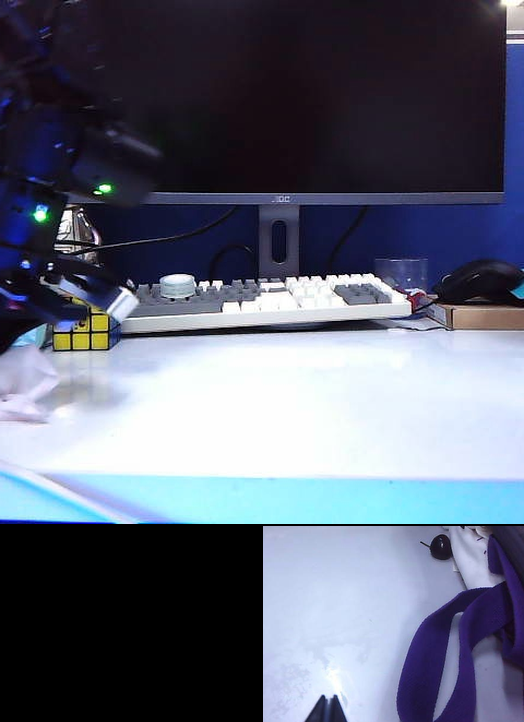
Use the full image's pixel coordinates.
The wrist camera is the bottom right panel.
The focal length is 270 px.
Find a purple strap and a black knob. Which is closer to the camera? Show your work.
Purple strap: pixel (466, 658), depth ≈ 20.2 cm
Black knob: pixel (441, 546), depth ≈ 33.4 cm
Compare the depths: 20.2 < 33.4
Closer: purple strap
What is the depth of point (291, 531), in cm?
41.0
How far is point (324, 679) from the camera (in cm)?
23.6
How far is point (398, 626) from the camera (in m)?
0.273
